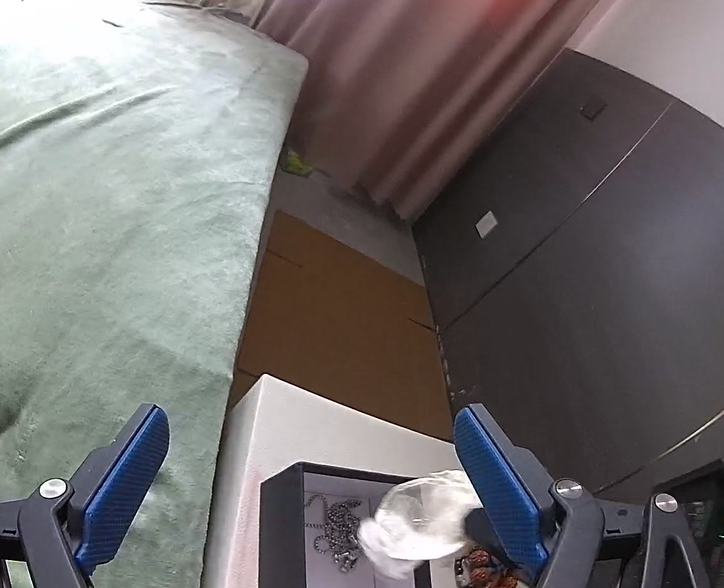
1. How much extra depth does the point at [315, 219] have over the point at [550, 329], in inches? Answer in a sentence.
The point at [315, 219] sits deeper in the scene than the point at [550, 329], by 16.6 in.
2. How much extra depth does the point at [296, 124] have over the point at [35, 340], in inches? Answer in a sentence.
The point at [296, 124] sits deeper in the scene than the point at [35, 340], by 49.1 in.
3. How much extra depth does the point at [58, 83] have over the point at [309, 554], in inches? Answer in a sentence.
The point at [58, 83] sits deeper in the scene than the point at [309, 554], by 5.8 in.
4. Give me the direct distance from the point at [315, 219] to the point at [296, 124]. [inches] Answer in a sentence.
In the real scene, the point at [315, 219] and the point at [296, 124] are separated by 16.5 in, point to point.
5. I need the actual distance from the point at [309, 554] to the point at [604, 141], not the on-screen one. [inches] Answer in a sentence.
The distance separating the point at [309, 554] and the point at [604, 141] is roughly 51.3 in.
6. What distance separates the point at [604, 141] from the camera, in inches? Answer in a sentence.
From where the picture was taken, the point at [604, 141] is about 39.3 in away.
